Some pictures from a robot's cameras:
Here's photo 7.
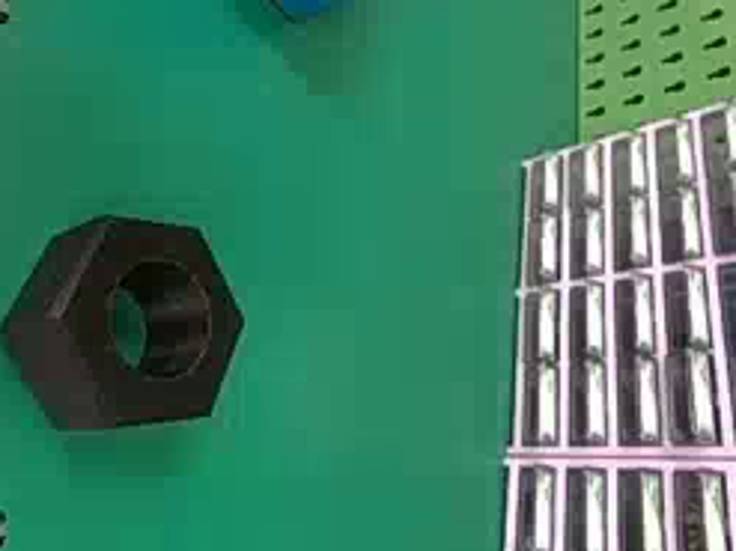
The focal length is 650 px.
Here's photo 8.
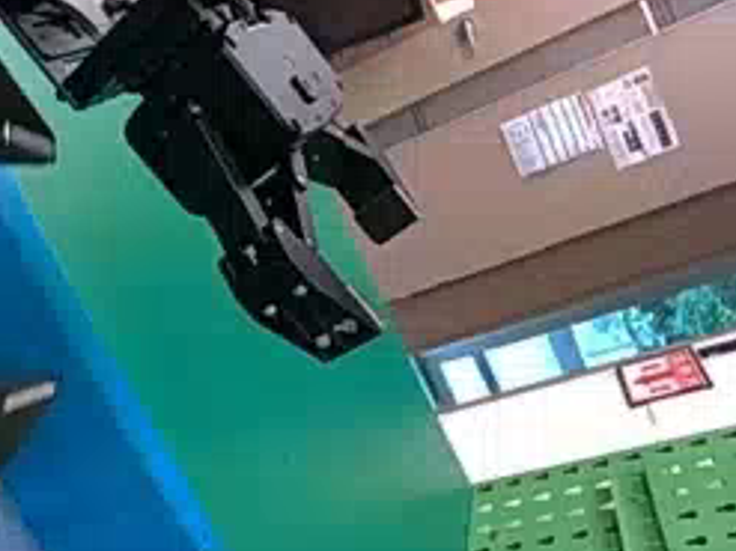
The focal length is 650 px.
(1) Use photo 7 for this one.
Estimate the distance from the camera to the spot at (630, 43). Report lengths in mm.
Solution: ~921 mm.
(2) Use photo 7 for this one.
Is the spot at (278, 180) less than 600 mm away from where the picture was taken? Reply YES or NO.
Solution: YES.
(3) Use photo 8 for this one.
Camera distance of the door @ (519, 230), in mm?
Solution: ~2500 mm.
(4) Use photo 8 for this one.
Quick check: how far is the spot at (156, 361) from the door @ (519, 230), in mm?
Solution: ~2150 mm.
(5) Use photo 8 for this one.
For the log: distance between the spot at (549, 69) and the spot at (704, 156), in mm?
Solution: ~608 mm.
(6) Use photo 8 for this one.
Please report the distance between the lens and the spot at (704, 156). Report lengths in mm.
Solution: ~2286 mm.
